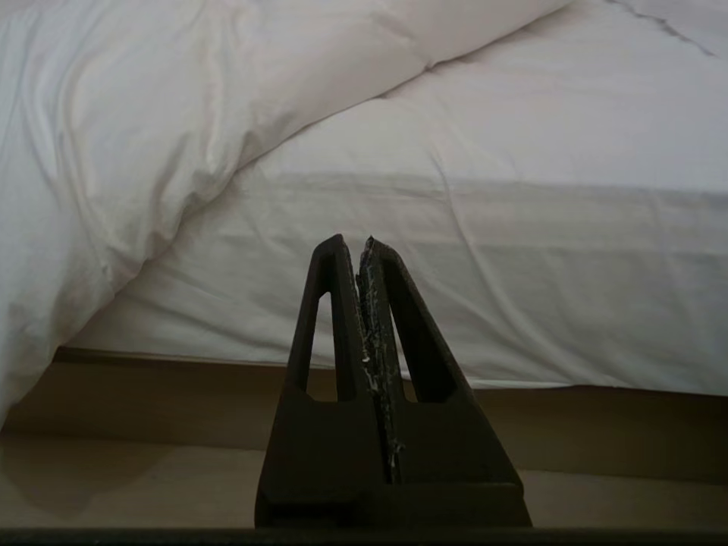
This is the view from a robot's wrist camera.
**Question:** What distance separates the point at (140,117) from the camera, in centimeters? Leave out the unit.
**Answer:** 42.3

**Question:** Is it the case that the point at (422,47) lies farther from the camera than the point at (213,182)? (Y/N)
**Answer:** Y.

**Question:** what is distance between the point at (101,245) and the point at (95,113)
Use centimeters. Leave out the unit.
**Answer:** 12.0

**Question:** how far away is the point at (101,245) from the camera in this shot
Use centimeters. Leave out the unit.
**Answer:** 42.3

